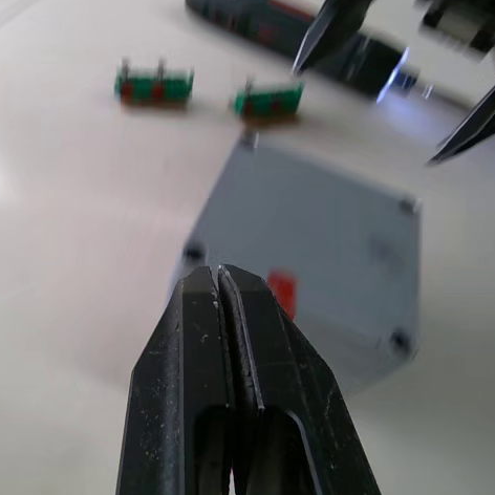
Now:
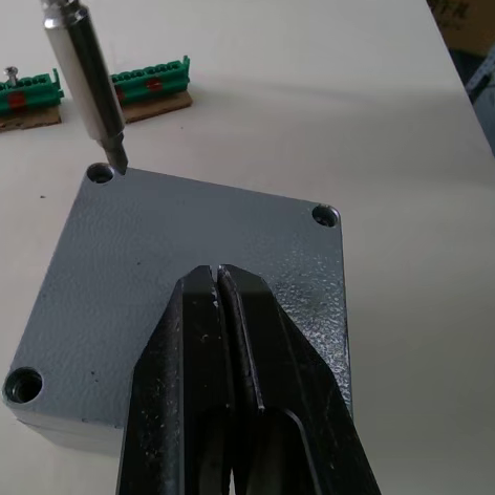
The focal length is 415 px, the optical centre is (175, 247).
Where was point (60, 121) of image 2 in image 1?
[185, 115]
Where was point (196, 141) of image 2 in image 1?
[299, 153]
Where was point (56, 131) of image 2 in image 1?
[184, 122]
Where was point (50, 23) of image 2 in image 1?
moved
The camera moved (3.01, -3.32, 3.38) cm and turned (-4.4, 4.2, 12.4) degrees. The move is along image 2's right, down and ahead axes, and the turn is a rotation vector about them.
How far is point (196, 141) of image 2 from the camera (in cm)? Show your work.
Match in image 1: (299, 153)
Lens distortion: small
Without the rotation = (299, 153) rotated by (4.4, -4.2, -12.4) degrees = (243, 99)
Disparity in x = 243 − 196 = 47 px
Pixels from centre = 243 − 175 = 68 px
Depth = (focal length × move right − pixels from centre × move ahead) ÷ disparity = (415 × 3.01 − 68 × 3.38) ÷ 47 = (1249.15 − 229.84) ÷ 47 = 1019.31 ÷ 47 = 21.7 cm
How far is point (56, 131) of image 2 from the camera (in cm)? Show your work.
Match in image 1: (184, 122)
Lens distortion: small
Without the rotation = (184, 122) rotated by (4.4, -4.2, -12.4) degrees = (122, 90)
Disparity in x = 122 − 56 = 66 px
Pixels from centre = 122 − 175 = -53 px
Depth = (focal length × move right − pixels from centre × move ahead) ÷ disparity = (415 × 3.01 − (-53) × 3.38) ÷ 66 = (1249.15 − (-179.14)) ÷ 66 = 1428.29 ÷ 66 = 21.6 cm
